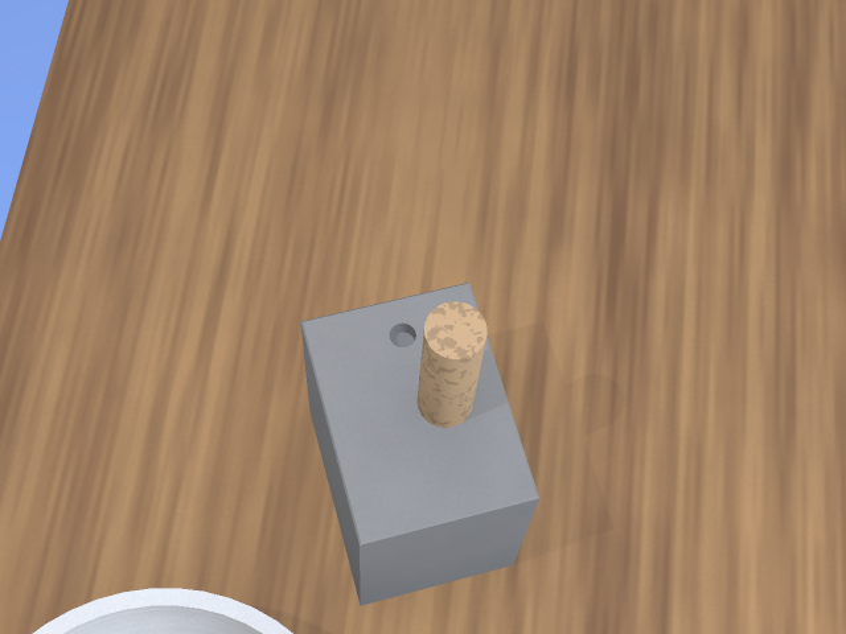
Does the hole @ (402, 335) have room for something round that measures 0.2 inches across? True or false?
true
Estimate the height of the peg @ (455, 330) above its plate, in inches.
1.8
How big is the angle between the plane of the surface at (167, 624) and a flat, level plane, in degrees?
75
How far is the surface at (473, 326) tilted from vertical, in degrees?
90
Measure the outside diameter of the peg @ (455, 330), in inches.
0.6
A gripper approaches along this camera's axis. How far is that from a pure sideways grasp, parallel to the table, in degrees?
65
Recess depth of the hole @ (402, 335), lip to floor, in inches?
0.2
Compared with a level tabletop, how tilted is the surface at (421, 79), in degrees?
0
